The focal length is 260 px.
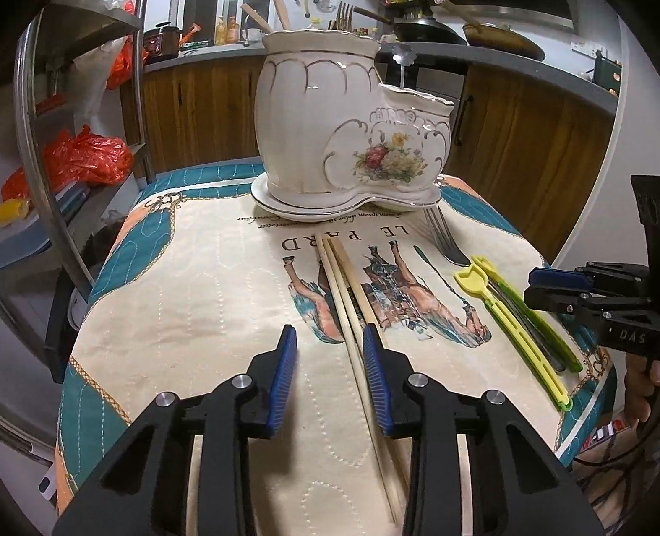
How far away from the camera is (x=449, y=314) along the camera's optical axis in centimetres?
15.3

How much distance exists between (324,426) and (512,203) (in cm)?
59.9

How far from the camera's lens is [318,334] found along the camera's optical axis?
0.135 m

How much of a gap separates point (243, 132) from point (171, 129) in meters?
0.438

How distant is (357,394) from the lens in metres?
0.111

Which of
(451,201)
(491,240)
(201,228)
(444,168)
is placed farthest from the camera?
(444,168)

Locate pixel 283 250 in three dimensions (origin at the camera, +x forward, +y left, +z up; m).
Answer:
(0.184, 0.033, 0.013)

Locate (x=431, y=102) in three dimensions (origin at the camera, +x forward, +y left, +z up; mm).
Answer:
(157, -77, 126)

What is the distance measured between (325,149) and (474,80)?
0.608m

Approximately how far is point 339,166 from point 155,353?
16.4cm

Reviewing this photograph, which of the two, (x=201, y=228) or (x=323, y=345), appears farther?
(x=201, y=228)

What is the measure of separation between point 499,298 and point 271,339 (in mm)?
163

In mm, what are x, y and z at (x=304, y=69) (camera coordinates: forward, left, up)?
(121, 15, 119)

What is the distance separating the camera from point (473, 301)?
0.165 metres

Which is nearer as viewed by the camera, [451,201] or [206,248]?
[206,248]

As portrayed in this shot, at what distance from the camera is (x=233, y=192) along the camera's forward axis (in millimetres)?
234

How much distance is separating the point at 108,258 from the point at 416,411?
0.800 feet

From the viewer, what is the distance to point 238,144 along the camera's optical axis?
4.416 feet

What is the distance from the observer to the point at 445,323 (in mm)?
148

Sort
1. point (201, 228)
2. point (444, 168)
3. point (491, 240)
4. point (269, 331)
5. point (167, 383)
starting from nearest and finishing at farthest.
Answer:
point (167, 383), point (269, 331), point (201, 228), point (491, 240), point (444, 168)

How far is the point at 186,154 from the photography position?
1.252m

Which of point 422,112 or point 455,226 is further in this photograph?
point 455,226

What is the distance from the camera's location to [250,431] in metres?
0.062
